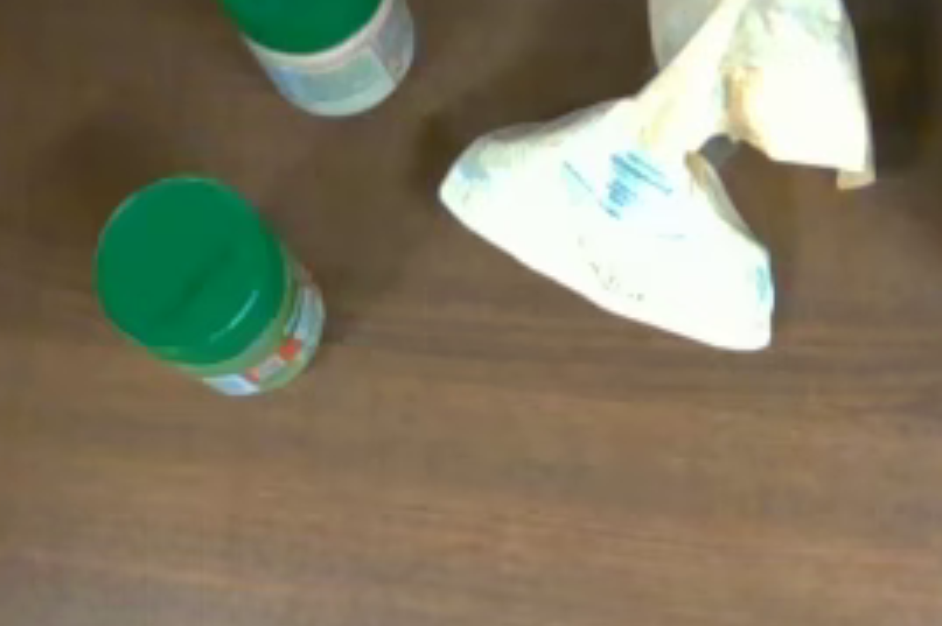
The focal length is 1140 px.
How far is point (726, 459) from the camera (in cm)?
45.9
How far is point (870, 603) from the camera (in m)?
0.44
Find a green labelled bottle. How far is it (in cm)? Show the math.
Pixel: (208, 292)
Opposite edges: (122, 206), (293, 376)
Span in the image = √((293 − 122)² + (376 − 206)²) = 241 px
Physical span ≈ 9.4 cm
Distance = focal length × physical span / span in the image = 1140 × 9.4 / 241 = 44.5 cm
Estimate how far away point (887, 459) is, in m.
0.45
